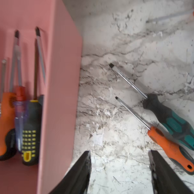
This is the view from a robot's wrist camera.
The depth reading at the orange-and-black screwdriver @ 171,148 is 0.140 m.
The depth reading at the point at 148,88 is 0.167 m.
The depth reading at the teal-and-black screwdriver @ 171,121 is 0.136 m.
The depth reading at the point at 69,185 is 0.067 m.
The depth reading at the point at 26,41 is 0.216 m.
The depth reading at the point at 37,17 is 0.173 m.
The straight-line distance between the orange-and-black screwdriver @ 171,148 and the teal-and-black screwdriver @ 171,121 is 0.039 m.
